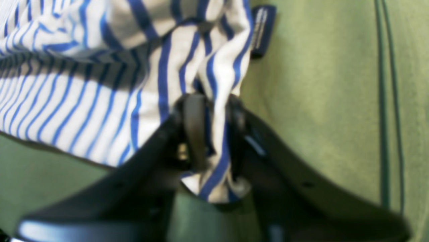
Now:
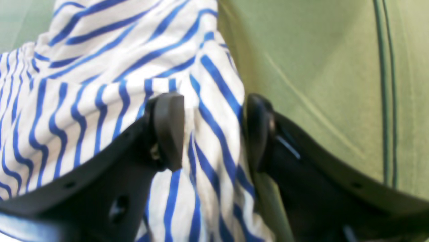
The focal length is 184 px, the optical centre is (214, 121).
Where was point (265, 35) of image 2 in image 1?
out of view
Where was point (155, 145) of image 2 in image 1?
on the gripper
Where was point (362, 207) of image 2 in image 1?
on the gripper
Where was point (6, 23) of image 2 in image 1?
out of view
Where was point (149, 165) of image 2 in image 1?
on the gripper
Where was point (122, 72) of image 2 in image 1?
out of view
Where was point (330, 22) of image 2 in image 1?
out of view
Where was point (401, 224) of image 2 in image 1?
on the gripper
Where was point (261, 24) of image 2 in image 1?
out of view
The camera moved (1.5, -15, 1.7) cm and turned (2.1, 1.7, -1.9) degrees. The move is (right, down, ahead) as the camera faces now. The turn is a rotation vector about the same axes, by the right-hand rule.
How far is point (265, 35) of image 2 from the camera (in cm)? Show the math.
Match in image 1: out of view, so can't triangulate
Depth by eye ≈ 13.9 cm
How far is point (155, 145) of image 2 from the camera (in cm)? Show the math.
Match in image 1: it moves with the camera, so can't triangulate
Depth by eye ≈ 8.8 cm
